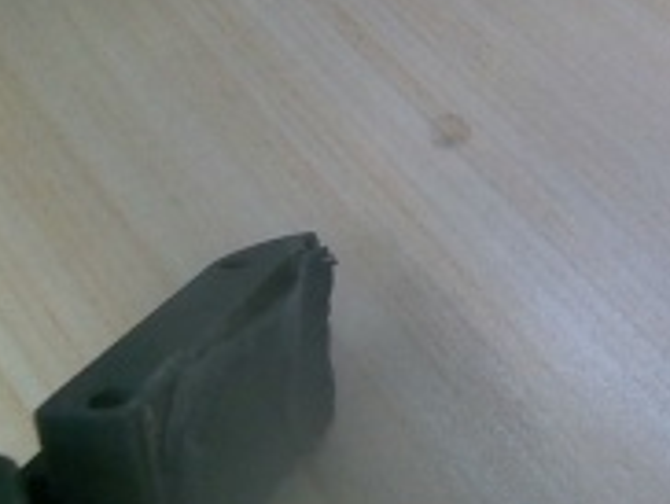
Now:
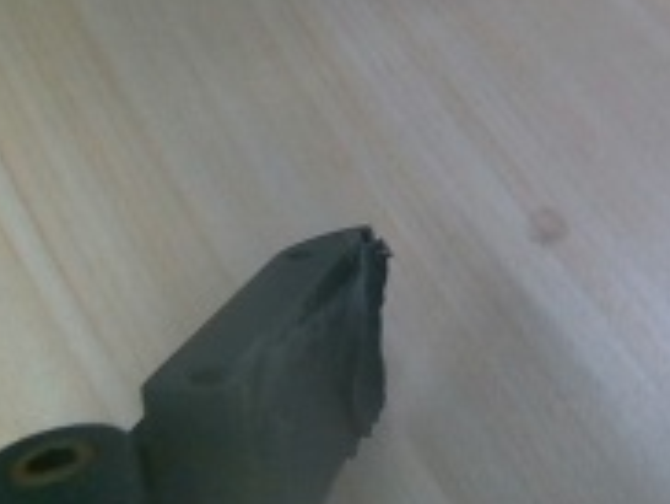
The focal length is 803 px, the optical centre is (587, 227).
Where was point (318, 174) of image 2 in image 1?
[208, 104]
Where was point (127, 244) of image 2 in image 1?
[4, 190]
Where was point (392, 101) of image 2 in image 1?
[281, 29]
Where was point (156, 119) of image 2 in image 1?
[31, 68]
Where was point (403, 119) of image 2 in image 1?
[294, 45]
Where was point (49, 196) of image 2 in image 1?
out of view
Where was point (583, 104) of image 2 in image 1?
[478, 16]
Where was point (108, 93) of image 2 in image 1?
out of view
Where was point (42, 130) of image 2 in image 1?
out of view
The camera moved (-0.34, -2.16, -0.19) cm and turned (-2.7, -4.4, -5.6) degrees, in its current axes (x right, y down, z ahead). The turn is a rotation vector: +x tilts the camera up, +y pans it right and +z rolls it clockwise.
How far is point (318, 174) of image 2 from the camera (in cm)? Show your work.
Same point in image 1: (208, 104)
Lens distortion: small
Without the rotation = (208, 104) rotated by (2.7, 4.4, 5.6) degrees = (293, 37)
Parallax in y = 37 - 174 = -137 px
Pixels from centre = 37 - 227 = -190 px
Depth = (focal length * move down - pixels from centre * move ahead) / parallax = (803 * (-2.16) - (-190) * (-0.19)) / (-137) = (-1734.48 - 36.1) / (-137) = -1770.58 / (-137) = 12.9 cm
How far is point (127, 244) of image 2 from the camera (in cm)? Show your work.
Same point in image 1: (4, 190)
Lens distortion: too large to triangulate
Depth by eye ≈ 12.4 cm
